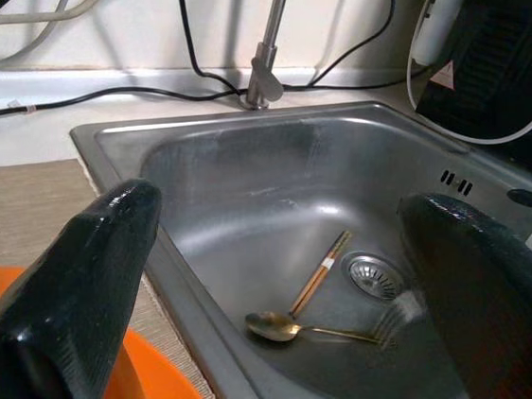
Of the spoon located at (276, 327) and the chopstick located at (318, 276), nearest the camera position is the spoon.
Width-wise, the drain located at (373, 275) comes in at 8.7 centimetres.
